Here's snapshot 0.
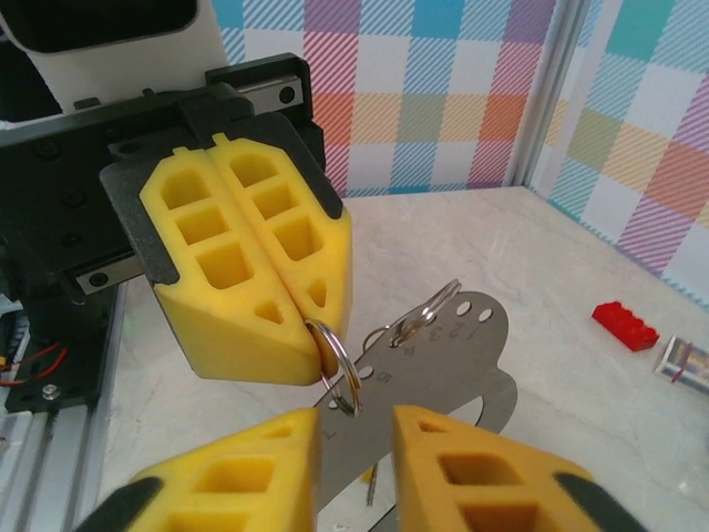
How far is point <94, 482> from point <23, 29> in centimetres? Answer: Looks like 32.7 cm.
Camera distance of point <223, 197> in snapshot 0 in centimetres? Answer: Looks like 10.6 cm.
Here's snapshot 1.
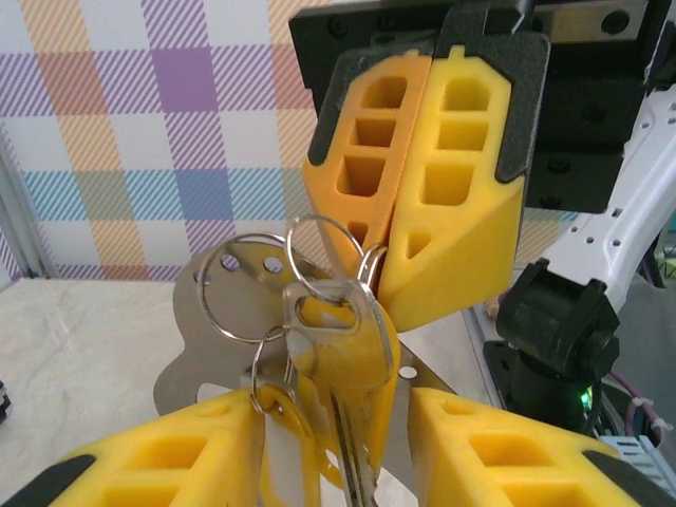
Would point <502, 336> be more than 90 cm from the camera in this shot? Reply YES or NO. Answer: NO.
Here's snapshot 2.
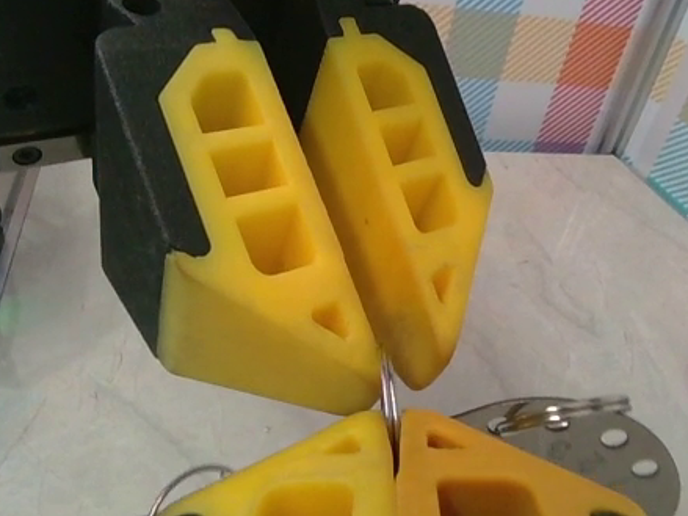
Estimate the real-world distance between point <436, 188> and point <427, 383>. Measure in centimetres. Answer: About 3.6 cm.
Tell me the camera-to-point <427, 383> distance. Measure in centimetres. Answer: Approximately 11.3 cm.
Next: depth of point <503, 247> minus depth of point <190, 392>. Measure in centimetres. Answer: It's 18.8 cm farther away.
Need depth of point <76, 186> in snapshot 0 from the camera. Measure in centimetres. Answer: Roughly 12.1 cm from the viewpoint.
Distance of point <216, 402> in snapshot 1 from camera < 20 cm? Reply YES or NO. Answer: YES.
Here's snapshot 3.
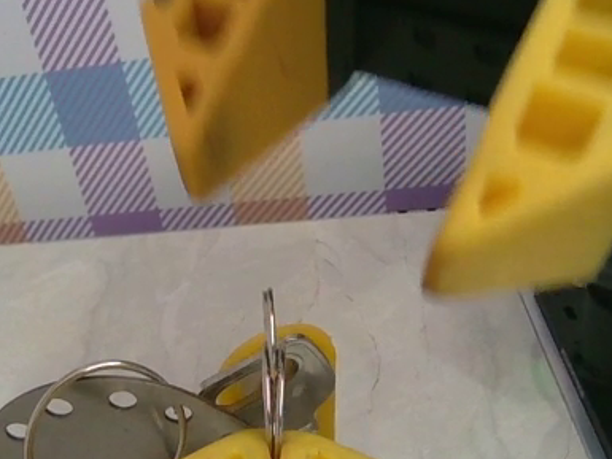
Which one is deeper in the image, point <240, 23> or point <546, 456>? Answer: That's point <546, 456>.
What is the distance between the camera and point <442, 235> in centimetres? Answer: 9.5 cm, roughly.
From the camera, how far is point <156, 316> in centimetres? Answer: Maybe 52.5 cm.
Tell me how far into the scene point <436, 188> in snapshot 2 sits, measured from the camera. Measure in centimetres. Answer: Approximately 11.6 cm.
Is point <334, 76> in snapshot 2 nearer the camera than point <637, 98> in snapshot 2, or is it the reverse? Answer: Looks like point <334, 76> in snapshot 2.
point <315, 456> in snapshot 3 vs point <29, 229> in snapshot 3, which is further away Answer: It would be point <29, 229> in snapshot 3.
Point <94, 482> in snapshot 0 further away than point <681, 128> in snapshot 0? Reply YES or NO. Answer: NO.
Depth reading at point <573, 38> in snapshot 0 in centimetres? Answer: 75.3 cm from the camera.
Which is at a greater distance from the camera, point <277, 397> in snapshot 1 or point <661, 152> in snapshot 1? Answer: Point <661, 152> in snapshot 1 lies farther out.
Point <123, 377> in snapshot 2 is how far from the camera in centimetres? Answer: It's roughly 42.5 cm from the lens.
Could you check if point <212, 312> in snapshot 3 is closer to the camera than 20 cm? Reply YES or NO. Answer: NO.
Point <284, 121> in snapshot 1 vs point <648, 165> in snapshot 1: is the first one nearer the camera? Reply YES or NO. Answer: NO.
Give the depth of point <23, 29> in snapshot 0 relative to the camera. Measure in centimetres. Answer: Looks like 10.8 cm.
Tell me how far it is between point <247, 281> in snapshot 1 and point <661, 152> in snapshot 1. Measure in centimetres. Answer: Roughly 39.3 cm.
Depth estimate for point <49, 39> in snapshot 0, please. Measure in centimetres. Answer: Looks like 11.2 cm.
